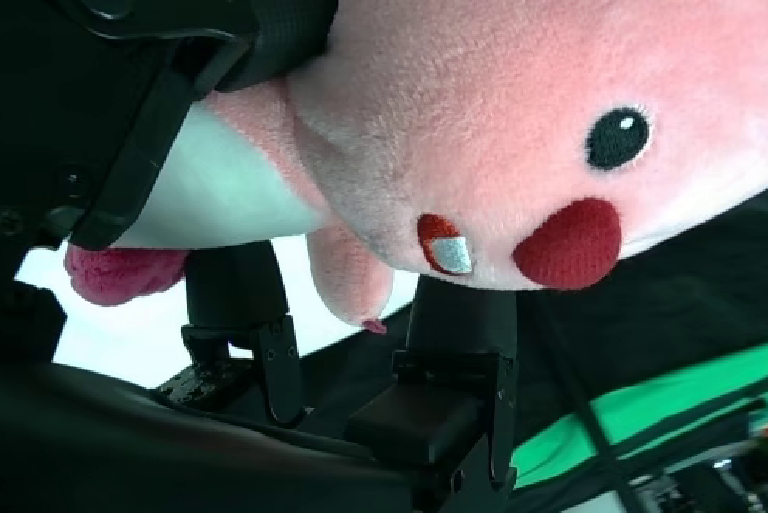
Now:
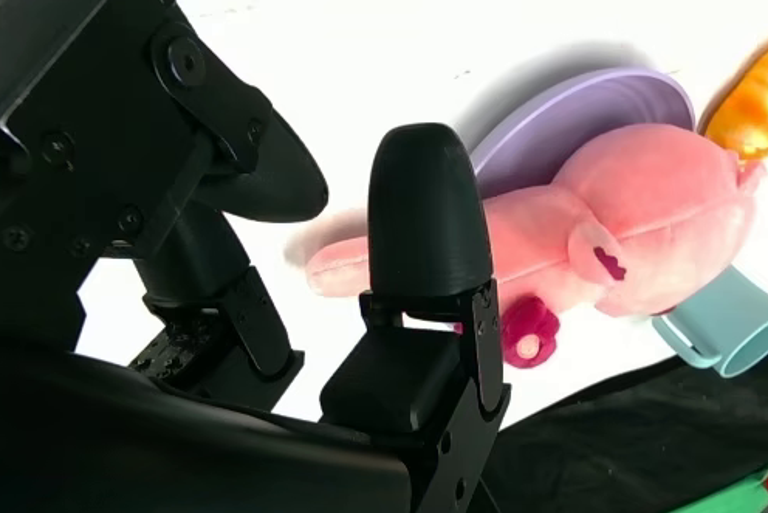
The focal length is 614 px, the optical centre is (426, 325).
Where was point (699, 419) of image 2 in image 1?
out of view
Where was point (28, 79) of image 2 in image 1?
on the gripper
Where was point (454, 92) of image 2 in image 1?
out of view
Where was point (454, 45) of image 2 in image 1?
out of view
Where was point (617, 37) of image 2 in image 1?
out of view
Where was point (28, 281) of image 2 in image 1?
on the gripper
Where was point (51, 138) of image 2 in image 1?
on the gripper
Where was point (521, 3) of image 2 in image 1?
out of view
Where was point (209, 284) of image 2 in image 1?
on the gripper
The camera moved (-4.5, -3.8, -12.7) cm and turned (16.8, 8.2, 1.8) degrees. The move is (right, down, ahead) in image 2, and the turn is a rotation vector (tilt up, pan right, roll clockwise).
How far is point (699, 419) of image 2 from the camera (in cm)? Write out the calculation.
In image 1: out of view, so can't triangulate
Depth ≈ 97.4 cm
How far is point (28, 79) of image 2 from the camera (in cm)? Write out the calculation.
In image 1: it moves with the camera, so can't triangulate
Depth ≈ 6.4 cm
